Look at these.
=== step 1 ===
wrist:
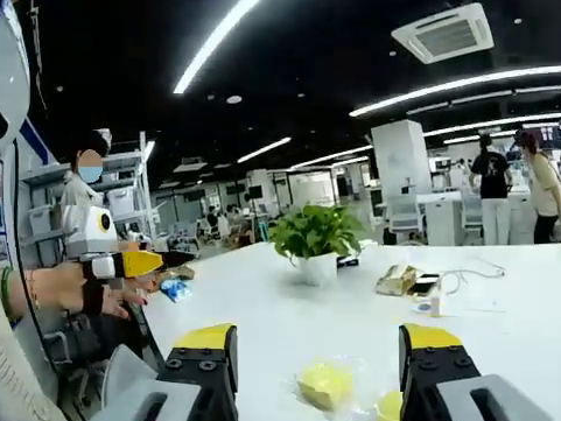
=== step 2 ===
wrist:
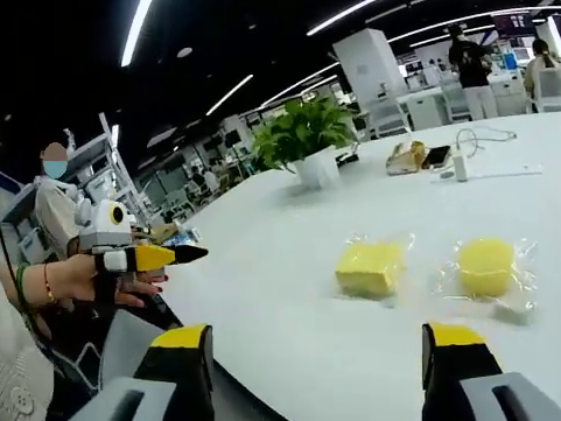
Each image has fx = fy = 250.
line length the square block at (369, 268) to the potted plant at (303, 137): 0.52 m
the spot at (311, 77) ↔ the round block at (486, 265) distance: 5.97 m
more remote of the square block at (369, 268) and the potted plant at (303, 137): the potted plant
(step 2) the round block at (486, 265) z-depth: 0.20 m
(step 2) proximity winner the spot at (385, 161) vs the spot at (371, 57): the spot at (385, 161)
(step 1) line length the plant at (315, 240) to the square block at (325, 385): 0.54 m
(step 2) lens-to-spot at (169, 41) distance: 2.46 m
